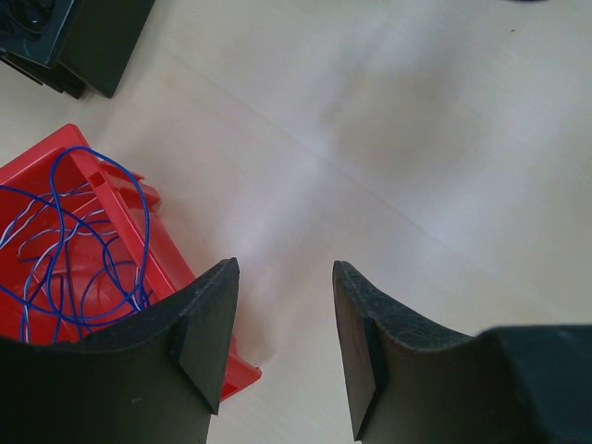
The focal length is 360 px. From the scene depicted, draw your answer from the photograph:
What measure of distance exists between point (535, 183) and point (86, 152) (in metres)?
0.30

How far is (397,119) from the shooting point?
26.9 cm

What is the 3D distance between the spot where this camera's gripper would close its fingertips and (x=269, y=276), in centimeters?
11.6

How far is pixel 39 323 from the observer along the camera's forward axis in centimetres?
24.7

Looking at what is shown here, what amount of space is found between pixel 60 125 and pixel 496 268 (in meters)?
0.34

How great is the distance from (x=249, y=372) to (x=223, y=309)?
0.12 metres

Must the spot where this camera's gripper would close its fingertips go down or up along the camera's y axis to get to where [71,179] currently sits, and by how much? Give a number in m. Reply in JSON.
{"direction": "up", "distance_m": 0.045}

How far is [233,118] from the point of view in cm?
26.8

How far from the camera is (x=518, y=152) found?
0.27 metres

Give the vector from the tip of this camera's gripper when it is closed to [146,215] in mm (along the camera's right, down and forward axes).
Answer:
(-80, -22, 53)

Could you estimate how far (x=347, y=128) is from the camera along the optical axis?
268mm

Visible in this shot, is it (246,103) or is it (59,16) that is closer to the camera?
(59,16)

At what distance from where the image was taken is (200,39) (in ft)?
0.89

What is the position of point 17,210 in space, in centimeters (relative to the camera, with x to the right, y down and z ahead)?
(-16.3, -1.0, 20.8)

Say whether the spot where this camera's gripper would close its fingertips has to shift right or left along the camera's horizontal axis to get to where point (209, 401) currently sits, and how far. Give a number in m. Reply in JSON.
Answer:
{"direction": "left", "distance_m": 0.020}

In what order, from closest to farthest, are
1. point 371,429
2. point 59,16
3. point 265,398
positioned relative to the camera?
point 371,429, point 59,16, point 265,398

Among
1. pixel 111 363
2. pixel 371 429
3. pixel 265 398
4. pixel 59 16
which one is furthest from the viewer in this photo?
pixel 265 398

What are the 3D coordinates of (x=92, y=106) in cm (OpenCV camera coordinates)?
(-15.4, -9.0, 26.8)

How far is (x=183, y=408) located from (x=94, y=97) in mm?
265

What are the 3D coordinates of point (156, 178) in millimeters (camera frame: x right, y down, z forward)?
(-105, -36, 266)

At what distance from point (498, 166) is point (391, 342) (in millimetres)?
252

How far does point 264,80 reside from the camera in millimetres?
270

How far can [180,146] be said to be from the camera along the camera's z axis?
0.877 feet

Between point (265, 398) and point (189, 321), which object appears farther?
point (265, 398)

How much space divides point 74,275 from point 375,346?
0.26 metres

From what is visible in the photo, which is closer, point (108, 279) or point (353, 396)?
point (353, 396)

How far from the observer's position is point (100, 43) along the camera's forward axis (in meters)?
0.24
